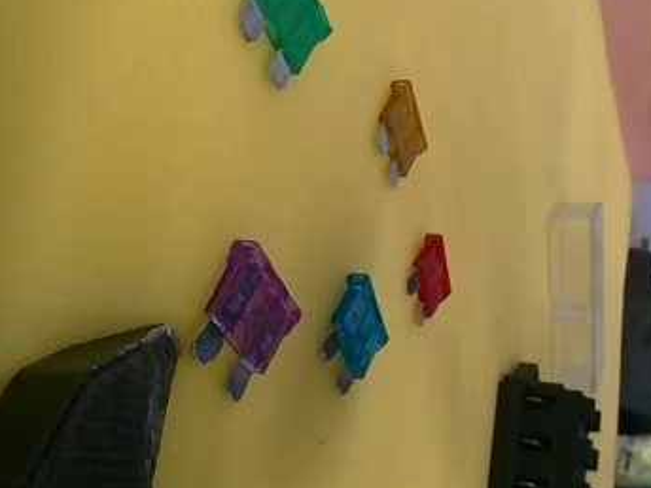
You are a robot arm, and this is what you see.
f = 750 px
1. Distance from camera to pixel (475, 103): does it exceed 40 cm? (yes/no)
No
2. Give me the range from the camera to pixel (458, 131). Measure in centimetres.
21.3 cm
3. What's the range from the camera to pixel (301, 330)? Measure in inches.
5.1 in
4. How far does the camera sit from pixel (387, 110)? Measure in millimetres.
161 mm
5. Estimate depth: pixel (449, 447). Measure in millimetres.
207 mm
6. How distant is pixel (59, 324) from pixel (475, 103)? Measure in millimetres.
171 mm
